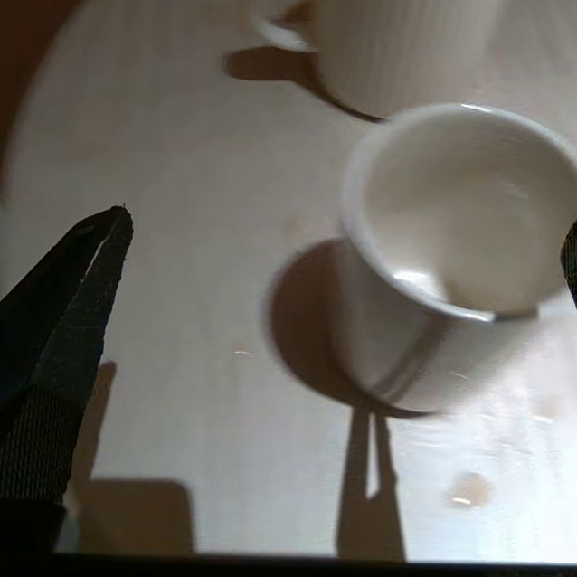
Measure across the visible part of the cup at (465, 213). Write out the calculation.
Physical size ≈ 12.7 cm
Endpoints: (385, 401), (509, 112)
Apparent size = √((509 - 385)² + (401 - 112)²) = 314 px
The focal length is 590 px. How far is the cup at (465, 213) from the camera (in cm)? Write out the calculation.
Depth = focal length · physical size / apparent size = 590 · 12.7 / 314 = 23.9 cm
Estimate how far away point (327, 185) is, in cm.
32.4
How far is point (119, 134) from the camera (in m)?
0.340
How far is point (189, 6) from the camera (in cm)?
40.0
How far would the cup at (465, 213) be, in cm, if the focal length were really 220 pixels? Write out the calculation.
Depth = focal length · physical size / apparent size = 220 · 12.7 / 314 = 8.9 cm
